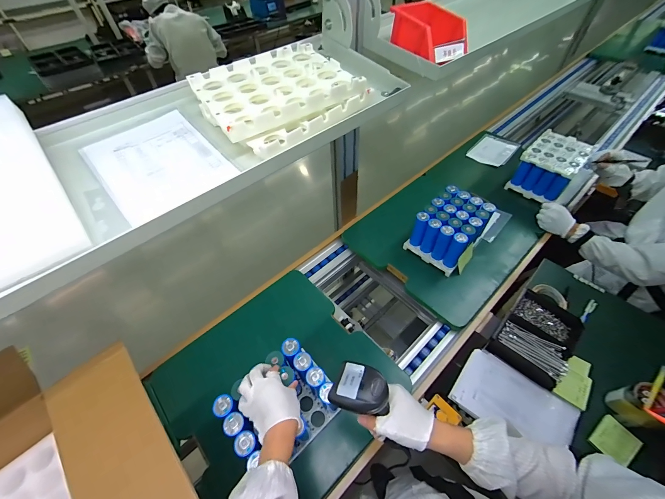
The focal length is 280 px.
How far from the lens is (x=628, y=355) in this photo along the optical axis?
0.853 metres

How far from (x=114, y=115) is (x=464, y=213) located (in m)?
0.876

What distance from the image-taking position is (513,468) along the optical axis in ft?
1.280

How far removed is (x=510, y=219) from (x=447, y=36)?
68.0cm

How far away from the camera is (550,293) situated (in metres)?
0.866

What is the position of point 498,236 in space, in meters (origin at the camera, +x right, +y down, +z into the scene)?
(0.581, -0.045, 0.994)

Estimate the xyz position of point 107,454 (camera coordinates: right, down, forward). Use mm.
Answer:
(-355, 323, 448)

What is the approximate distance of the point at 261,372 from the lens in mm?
553

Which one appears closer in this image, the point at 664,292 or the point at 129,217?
the point at 129,217

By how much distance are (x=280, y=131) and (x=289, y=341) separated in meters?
0.443

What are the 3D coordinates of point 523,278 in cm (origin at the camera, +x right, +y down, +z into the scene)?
(77.9, 11.9, 115.5)

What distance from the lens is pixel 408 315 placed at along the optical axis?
1267 mm

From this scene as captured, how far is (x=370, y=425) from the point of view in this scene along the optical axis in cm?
43.3

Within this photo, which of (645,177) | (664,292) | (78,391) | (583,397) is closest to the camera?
(78,391)

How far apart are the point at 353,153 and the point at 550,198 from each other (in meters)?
0.812

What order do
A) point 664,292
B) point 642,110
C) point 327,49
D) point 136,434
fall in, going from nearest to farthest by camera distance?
point 136,434 → point 327,49 → point 664,292 → point 642,110

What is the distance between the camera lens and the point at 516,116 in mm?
1659

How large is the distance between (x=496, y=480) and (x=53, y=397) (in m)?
0.747

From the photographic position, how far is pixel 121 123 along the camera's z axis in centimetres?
45.0

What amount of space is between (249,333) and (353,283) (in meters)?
0.640

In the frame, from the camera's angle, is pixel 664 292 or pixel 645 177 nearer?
pixel 664 292

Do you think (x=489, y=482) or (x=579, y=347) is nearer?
(x=489, y=482)

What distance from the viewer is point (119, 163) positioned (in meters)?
0.410
